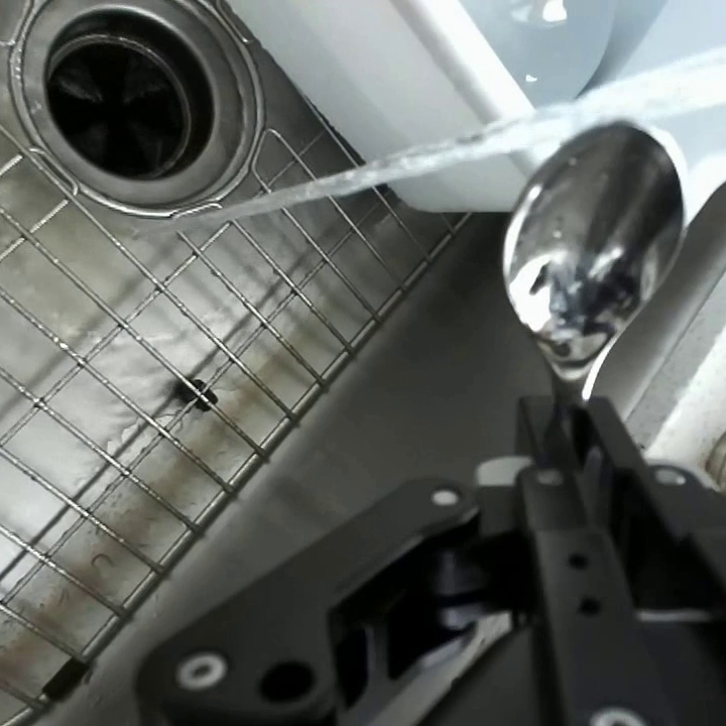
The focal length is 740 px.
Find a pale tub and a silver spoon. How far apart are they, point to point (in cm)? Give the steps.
Pale tub: pixel (373, 81), depth ≈ 33.0 cm
Silver spoon: pixel (600, 237), depth ≈ 16.3 cm
Gap in the image plane ≈ 11.7 cm
Depth gap = 33.0 - 16.3 = 16.7 cm
Straight-line distance = √(gap in the image plane² + depth gap²) = √(11.7² + 16.7²) = 20.4 cm
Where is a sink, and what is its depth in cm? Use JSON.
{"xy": [403, 402], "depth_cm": 41.5}
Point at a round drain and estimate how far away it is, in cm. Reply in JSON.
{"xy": [125, 102], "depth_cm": 40.2}
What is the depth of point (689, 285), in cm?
33.2
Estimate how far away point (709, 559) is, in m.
0.098
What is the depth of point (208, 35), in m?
0.402
